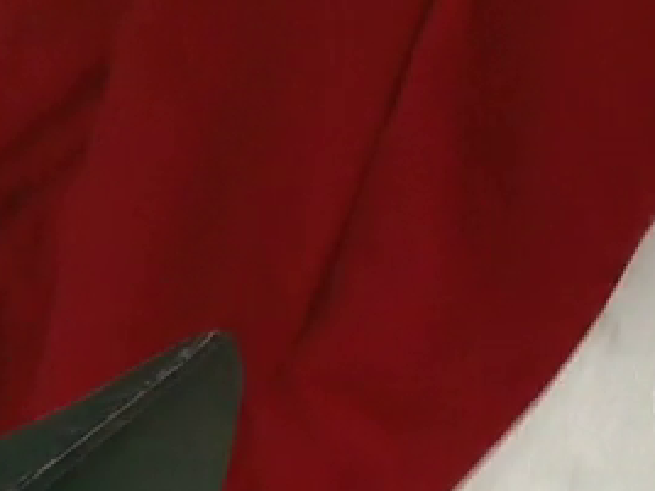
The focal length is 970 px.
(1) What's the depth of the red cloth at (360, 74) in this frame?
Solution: 0.284 metres
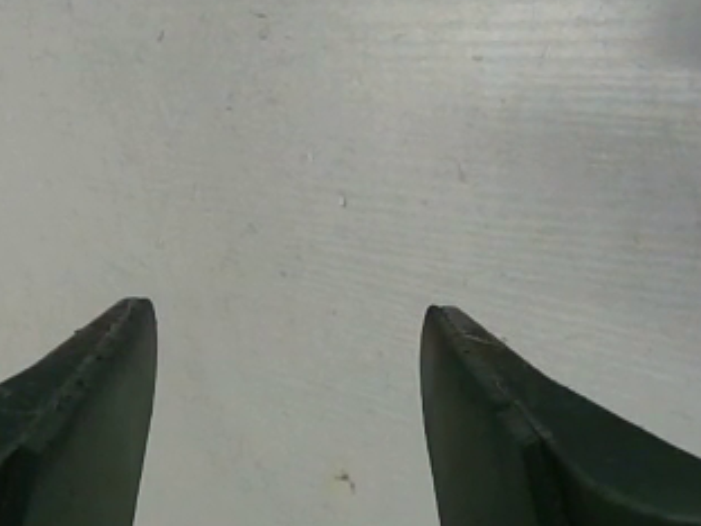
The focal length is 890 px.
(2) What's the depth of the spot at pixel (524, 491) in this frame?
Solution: 0.084 metres
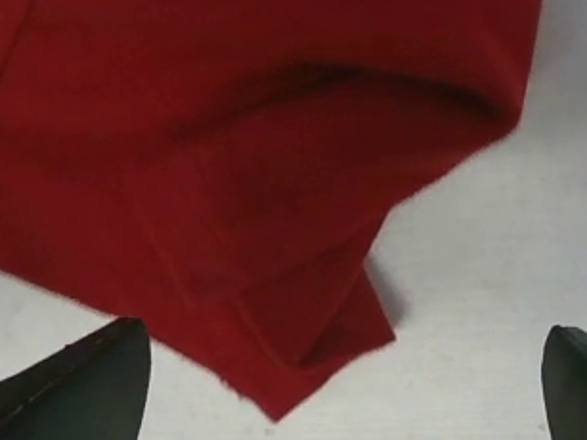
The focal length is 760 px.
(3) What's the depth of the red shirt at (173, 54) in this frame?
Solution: 0.174 metres
